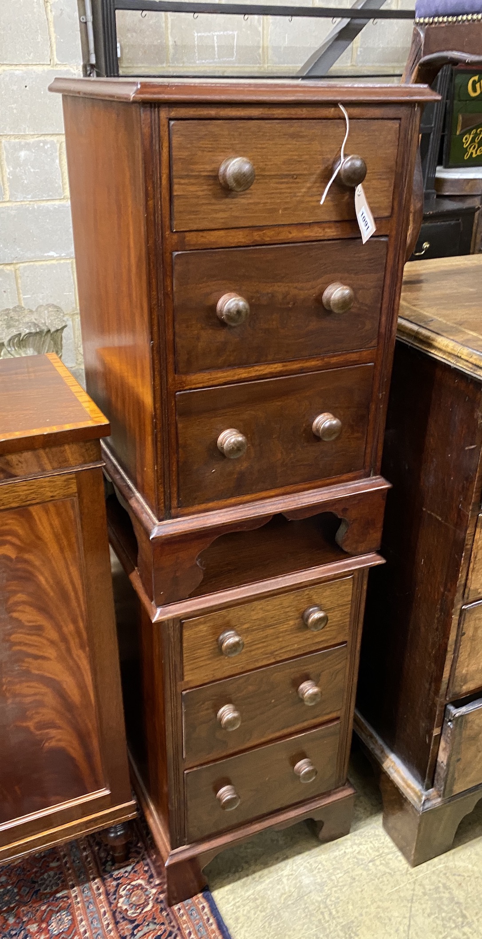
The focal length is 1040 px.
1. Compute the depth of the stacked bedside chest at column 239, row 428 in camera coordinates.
approximately 119.9 centimetres
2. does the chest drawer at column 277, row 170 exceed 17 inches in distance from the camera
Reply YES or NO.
YES
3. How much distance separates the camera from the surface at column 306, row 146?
approximately 109.8 centimetres
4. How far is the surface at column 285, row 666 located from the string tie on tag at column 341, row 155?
approximately 67.7 centimetres
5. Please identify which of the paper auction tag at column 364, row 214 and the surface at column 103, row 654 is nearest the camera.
the paper auction tag at column 364, row 214
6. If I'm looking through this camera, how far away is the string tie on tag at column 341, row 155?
approximately 111.2 centimetres
